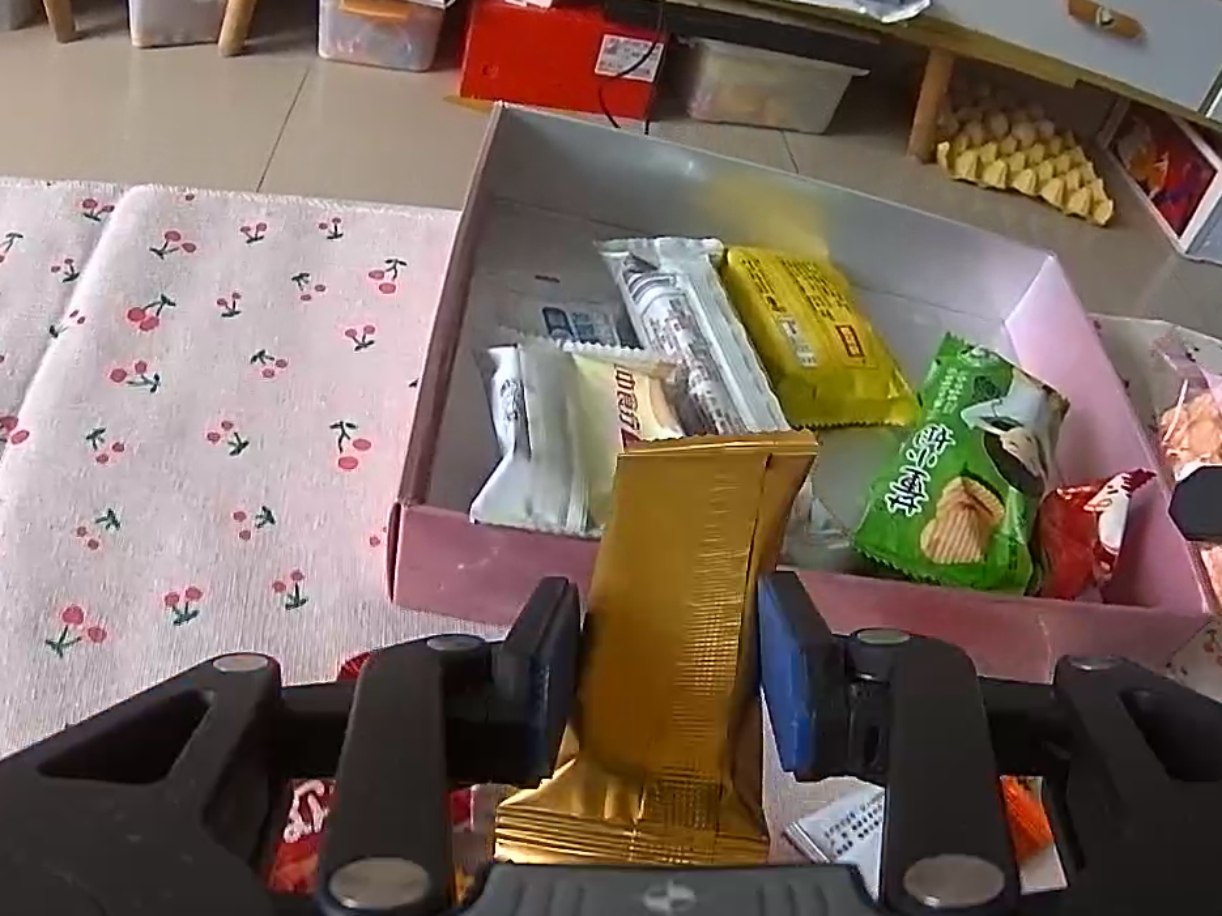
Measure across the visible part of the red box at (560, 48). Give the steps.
True span: about 21.8 cm
Opposite edges: (466, 35), (661, 63)
Apparent span = sqrt((661 - 466)^2 + (63 - 35)^2) = 197 px
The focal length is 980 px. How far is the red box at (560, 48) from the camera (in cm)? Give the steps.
Depth = focal length * true span / apparent span = 980 * 21.8 / 197 = 108.4 cm
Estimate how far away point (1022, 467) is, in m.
0.28
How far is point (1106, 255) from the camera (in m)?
1.20
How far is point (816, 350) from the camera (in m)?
0.33
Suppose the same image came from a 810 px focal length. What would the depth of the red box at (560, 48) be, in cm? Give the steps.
Depth = focal length * true span / apparent span = 810 * 21.8 / 197 = 89.6 cm
